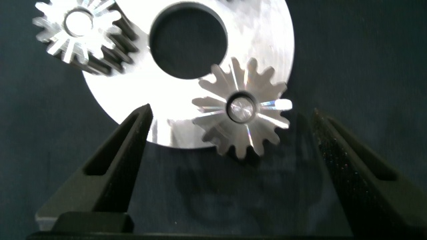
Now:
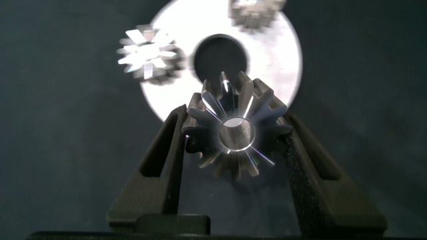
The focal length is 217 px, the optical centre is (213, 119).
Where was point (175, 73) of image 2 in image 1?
[128, 56]
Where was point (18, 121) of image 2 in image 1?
out of view
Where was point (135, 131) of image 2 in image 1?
[78, 136]
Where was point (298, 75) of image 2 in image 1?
[290, 55]
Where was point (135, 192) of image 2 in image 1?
on the gripper
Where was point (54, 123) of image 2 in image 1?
out of view
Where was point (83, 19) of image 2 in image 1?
out of view
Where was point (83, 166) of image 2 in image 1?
out of view
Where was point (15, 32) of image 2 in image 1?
out of view
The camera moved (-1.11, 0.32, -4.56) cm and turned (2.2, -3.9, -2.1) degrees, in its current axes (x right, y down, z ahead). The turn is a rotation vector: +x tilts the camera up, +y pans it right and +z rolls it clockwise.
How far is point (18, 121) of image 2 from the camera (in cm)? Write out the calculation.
In image 1: out of view, so can't triangulate
Depth ≈ 19.8 cm
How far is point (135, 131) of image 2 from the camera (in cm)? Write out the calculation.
In image 1: (78, 136)
Lens distortion: small
Corrected for the turn = (78, 136) rotated by (-2.2, 3.9, 2.1) degrees = (97, 139)
Disparity in x = 97 − 135 = -38 px
Pixels from centre = 97 − 213 = -116 px
Depth = (focal length × move right − pixels from centre × move ahead) / disparity = (217 × (-1.11) − (-116) × (-4.56)) / (-38) = (-240.87 − 528.96) / (-38) = -769.83 / (-38) = 20.3 cm
